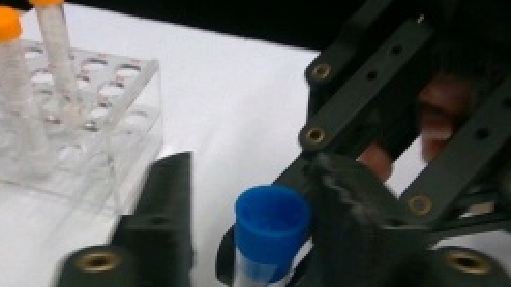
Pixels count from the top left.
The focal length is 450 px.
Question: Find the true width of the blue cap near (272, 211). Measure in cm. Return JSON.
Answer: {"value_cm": 1.5}

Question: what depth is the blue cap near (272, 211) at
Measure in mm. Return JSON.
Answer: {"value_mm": 105}

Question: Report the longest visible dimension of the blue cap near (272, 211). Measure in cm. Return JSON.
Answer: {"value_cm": 2.3}

